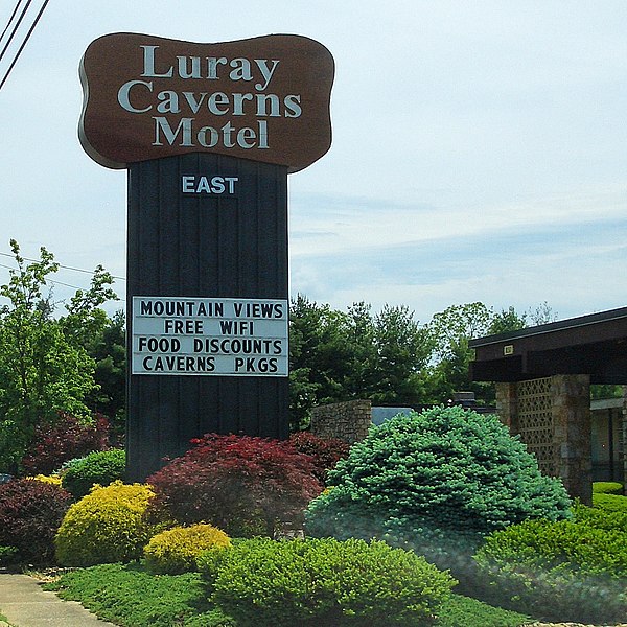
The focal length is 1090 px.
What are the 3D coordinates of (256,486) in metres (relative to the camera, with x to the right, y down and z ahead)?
(-0.71, 2.15, 13.51)

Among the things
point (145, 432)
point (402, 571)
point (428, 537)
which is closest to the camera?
point (402, 571)

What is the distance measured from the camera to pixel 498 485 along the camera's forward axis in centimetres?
1088

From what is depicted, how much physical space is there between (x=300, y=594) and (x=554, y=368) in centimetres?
847

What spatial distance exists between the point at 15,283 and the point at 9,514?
14022 millimetres

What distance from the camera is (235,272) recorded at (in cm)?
1788

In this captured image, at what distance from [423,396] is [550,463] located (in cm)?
3358

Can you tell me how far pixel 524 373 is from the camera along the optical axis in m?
17.0

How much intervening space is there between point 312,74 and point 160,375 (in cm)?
568

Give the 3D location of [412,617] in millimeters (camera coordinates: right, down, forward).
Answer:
(794, 2440, 8734)

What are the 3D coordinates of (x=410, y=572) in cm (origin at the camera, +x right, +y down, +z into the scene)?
(79, 211, 887)

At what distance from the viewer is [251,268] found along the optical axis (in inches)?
707

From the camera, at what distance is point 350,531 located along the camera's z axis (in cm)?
1098

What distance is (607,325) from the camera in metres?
14.0

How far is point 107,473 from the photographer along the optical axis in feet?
59.8

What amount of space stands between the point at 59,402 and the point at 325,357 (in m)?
21.5

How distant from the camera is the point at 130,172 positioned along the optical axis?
58.4 ft

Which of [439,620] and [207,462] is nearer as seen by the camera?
[439,620]

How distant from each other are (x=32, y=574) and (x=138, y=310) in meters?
4.68

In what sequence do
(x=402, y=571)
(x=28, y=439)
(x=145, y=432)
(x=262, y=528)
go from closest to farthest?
1. (x=402, y=571)
2. (x=262, y=528)
3. (x=145, y=432)
4. (x=28, y=439)

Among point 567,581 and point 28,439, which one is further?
point 28,439

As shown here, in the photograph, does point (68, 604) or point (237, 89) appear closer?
point (68, 604)

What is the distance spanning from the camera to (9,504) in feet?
50.4
